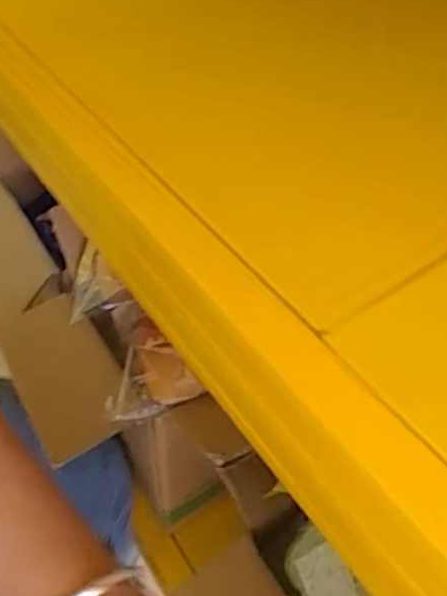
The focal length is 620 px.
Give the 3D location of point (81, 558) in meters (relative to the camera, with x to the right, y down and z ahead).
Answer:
(-0.053, 0.094, 0.248)

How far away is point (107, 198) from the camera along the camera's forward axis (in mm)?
261

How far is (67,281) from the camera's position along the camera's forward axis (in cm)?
50.2

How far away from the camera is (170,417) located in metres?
0.414

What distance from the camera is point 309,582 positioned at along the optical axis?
369 mm

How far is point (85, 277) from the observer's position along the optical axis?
1.513 feet

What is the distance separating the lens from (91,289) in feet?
1.501

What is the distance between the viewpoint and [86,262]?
0.459m

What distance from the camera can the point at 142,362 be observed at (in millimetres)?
413

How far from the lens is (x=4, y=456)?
26.3 centimetres

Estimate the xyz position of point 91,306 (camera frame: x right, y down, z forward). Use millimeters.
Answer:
(-97, 4, 455)
